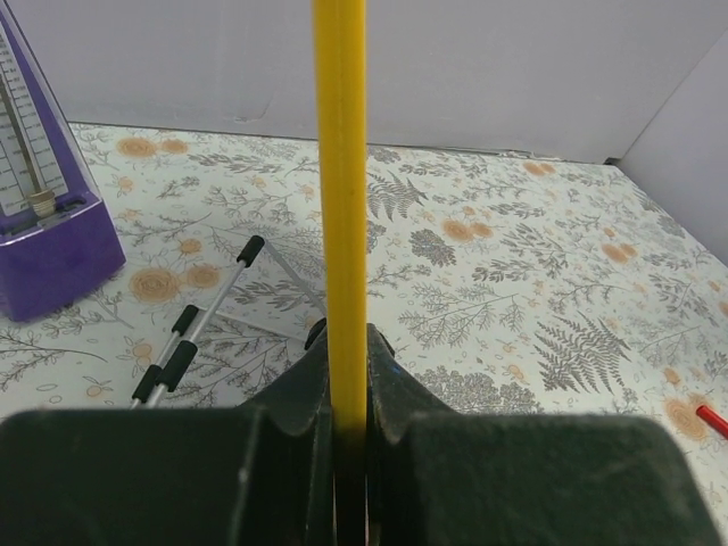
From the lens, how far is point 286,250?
45.0 centimetres

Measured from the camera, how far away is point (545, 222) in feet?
2.12

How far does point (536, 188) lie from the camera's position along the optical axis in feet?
2.34

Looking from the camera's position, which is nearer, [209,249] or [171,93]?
[209,249]

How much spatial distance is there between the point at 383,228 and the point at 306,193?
0.10 m

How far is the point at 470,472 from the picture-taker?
0.03 meters

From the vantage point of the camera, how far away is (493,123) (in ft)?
2.45

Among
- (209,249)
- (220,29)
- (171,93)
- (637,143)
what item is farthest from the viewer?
(637,143)

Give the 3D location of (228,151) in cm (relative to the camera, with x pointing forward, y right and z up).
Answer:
(53.6, -15.3, 15.1)

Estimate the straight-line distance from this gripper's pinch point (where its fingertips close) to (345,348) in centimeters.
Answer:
7.5

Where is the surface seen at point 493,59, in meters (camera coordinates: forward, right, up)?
(0.654, 0.204, 0.321)

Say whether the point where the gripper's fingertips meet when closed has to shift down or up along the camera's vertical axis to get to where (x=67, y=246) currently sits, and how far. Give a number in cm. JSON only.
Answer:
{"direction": "up", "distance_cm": 4.0}

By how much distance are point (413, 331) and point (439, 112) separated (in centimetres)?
41.3

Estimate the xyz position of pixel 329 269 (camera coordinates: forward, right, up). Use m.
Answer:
(0.069, -0.004, 0.001)

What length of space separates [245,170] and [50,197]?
242 millimetres

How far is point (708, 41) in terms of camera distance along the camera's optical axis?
0.76 metres

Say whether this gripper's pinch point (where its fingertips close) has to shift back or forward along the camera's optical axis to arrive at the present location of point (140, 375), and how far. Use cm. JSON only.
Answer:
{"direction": "forward", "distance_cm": 17.1}

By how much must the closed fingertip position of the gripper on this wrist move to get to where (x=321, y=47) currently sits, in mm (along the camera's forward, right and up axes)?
(-95, -3, 46)

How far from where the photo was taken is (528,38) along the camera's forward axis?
64.5 centimetres

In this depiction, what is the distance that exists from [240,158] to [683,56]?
0.79m

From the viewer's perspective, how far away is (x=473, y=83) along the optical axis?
0.67 meters

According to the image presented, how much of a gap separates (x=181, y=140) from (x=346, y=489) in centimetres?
52.1

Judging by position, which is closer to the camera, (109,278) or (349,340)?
(349,340)

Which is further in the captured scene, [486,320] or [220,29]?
[220,29]

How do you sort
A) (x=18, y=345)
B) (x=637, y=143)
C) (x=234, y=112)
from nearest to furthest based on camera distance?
(x=18, y=345) < (x=234, y=112) < (x=637, y=143)

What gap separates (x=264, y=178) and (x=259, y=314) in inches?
7.89

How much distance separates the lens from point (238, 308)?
1.264ft
